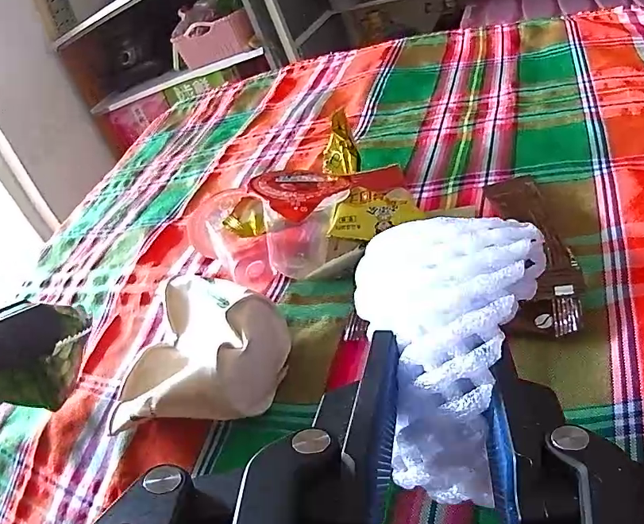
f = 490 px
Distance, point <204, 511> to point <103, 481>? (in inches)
6.6 in.
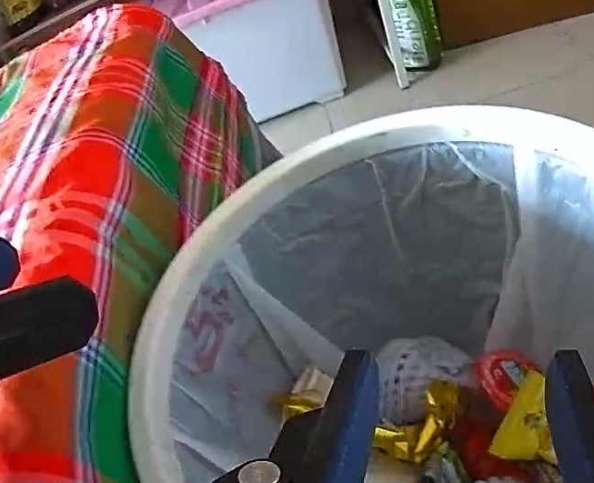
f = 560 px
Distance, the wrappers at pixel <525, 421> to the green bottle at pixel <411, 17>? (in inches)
39.4 in.
